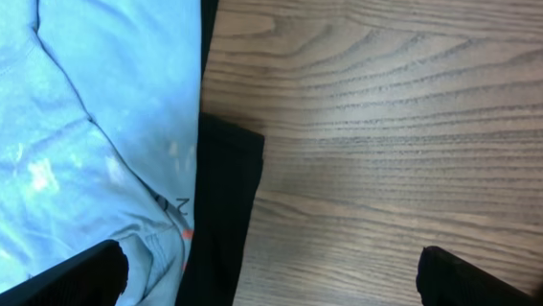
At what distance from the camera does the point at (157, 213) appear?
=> approx. 21.8 cm
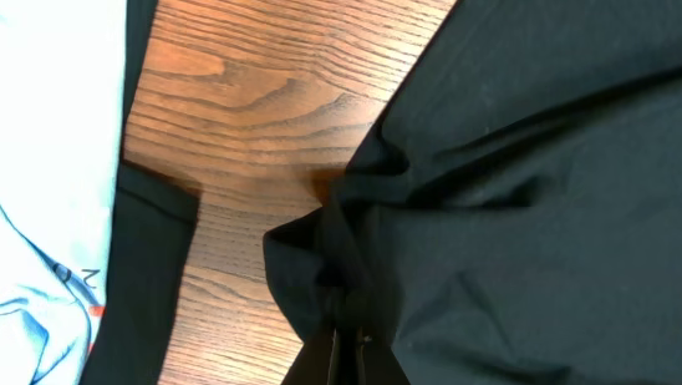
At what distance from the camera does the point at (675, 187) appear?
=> approx. 24.3 cm
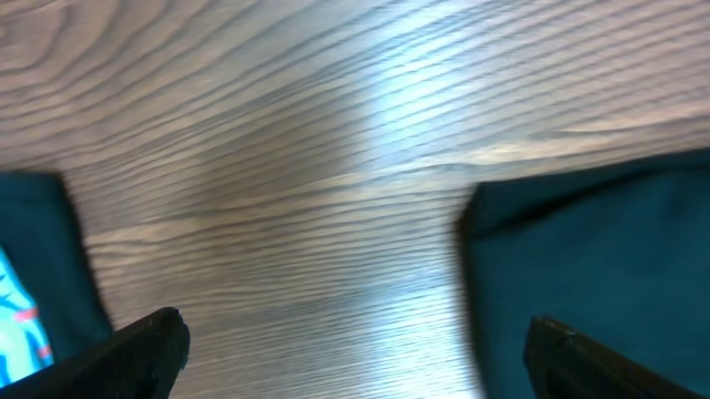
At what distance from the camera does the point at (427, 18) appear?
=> approx. 19.3 cm
